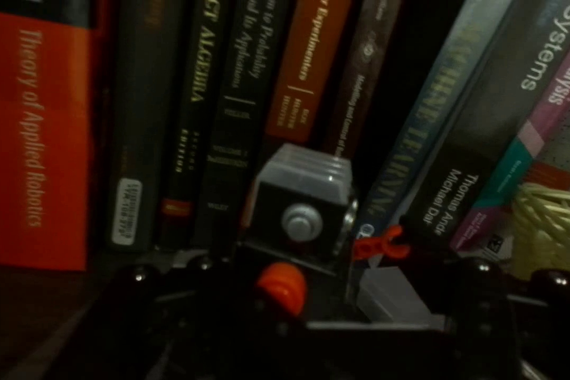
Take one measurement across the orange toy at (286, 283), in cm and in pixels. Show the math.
Real size ≈ 1.5 cm
Opposite edges: (266, 267), (305, 300)
Apparent size = sqrt((305 - 266)^2 + (300 - 267)^2) = 51 px
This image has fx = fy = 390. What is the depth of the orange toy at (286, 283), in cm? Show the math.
Distance = focal length * real size / apparent size = 390 * 1.5 / 51 = 11.5 cm
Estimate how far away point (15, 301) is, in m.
0.193
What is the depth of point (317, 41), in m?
0.228
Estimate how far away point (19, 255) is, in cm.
21.3
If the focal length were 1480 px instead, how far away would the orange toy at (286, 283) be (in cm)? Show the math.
Distance = focal length * real size / apparent size = 1480 * 1.5 / 51 = 43.5 cm
